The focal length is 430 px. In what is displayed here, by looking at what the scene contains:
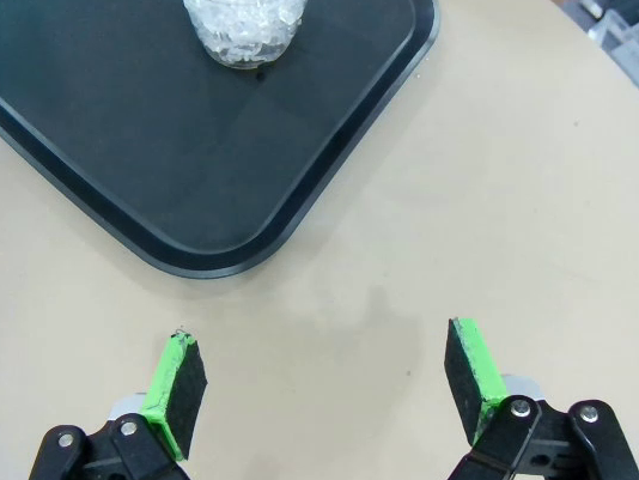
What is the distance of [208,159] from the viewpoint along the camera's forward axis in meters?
0.25

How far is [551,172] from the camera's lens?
274 mm

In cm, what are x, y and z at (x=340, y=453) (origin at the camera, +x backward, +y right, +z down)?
(-23.3, 1.1, 12.4)

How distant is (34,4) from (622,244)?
492 millimetres

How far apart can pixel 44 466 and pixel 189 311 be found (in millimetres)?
164

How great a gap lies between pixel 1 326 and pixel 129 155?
5.53 inches

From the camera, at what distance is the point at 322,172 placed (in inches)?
9.77

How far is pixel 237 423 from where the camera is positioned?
23.0 centimetres

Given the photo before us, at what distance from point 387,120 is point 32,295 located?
0.823 ft

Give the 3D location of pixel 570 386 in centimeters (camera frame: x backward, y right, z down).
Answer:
(-25.4, 17.3, 10.2)

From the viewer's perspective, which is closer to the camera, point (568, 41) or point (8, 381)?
point (8, 381)

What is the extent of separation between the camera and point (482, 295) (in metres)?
0.26

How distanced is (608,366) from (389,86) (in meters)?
0.25

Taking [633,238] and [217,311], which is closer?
[217,311]

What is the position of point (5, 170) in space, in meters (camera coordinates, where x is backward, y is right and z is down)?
(-0.240, -0.215, -0.047)

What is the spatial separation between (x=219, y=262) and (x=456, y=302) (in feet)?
0.47

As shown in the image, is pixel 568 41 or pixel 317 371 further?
pixel 568 41

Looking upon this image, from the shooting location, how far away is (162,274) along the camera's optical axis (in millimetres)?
240

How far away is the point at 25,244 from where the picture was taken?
9.18 inches

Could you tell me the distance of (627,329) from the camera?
0.27 meters

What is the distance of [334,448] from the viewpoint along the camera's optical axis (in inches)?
9.18
